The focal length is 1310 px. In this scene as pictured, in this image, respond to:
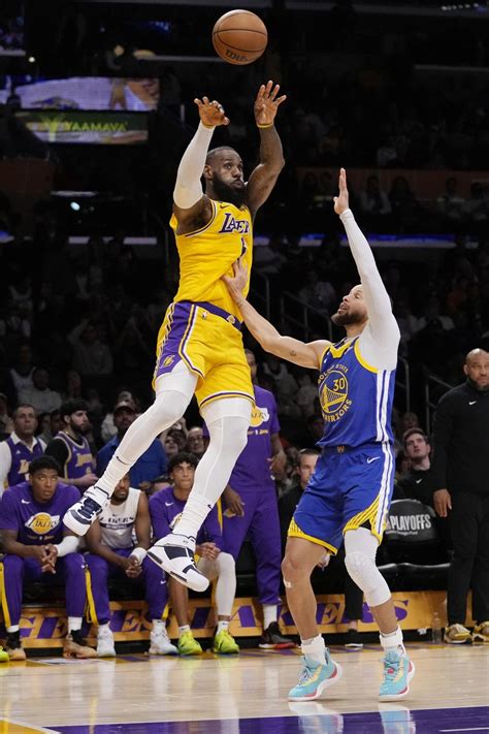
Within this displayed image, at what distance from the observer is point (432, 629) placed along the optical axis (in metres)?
11.6

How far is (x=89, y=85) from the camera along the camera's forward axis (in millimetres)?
21266

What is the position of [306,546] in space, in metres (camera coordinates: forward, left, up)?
(7.38, -0.35, -1.01)

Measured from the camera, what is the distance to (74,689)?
7.97 meters

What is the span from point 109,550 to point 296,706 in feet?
12.0

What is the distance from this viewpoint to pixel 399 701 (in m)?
7.25

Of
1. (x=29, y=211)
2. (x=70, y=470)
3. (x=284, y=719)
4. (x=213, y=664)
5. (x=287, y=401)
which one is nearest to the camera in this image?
(x=284, y=719)

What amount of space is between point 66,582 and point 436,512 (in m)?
3.21

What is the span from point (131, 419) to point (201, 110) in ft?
16.5

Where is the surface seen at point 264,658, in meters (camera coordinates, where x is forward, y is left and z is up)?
(10.02, -0.15, -2.23)

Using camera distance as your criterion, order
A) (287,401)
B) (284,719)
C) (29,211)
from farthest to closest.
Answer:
(29,211) > (287,401) > (284,719)

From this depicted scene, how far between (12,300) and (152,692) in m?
9.31

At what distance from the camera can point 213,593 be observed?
10883 millimetres

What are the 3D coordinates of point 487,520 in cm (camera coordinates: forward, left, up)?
(1104, -205, -130)

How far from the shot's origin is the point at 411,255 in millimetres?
21047

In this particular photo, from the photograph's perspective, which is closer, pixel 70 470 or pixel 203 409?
pixel 203 409

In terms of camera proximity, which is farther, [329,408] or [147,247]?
[147,247]

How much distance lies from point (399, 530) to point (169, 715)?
16.8 feet

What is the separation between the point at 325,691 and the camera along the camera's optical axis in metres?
7.88

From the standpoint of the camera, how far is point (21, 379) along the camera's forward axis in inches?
571

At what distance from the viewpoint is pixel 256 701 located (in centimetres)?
733

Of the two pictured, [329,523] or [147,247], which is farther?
[147,247]

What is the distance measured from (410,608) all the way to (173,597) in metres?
2.28
